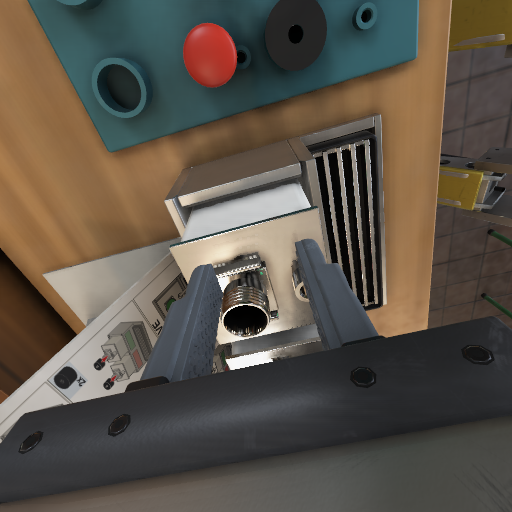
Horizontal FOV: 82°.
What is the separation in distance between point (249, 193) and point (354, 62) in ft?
0.476

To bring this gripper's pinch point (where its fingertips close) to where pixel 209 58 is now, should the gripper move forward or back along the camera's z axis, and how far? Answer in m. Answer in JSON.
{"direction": "forward", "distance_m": 0.062}

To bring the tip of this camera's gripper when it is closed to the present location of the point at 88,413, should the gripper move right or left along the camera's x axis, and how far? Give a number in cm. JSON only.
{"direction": "left", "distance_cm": 3.8}

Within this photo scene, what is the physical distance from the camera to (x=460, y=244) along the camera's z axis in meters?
1.319

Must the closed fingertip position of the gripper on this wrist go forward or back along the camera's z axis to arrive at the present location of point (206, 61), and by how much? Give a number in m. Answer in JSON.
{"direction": "forward", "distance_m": 0.063}

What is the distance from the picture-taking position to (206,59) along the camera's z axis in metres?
0.215

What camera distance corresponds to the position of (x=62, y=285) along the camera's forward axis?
1.210 feet

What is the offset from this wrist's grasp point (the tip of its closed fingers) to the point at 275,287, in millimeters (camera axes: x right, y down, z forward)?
(13, 16, 57)

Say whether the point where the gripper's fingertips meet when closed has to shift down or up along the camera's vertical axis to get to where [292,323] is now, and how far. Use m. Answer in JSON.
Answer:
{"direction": "down", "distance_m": 0.047}

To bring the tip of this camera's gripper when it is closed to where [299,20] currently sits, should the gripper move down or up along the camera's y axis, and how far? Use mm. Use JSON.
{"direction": "up", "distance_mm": 178}

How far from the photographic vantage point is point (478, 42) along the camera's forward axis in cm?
40.6

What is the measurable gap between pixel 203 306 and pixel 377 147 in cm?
23.3

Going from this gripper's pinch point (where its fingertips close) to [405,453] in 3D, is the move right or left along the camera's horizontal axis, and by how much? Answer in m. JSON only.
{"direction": "right", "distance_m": 0.021}

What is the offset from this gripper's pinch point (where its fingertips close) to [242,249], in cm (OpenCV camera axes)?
(-1.0, -1.1, 3.9)

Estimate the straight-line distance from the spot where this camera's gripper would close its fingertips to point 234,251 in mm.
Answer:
43

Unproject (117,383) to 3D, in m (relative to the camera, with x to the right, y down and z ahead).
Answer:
(-0.127, 0.117, 0.269)

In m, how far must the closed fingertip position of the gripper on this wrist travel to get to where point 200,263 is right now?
0.058

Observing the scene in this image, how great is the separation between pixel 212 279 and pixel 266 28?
0.637ft

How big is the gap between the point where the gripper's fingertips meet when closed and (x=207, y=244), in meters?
0.050

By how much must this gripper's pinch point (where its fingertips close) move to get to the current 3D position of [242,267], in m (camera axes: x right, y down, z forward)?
(-0.009, 0.001, 0.036)
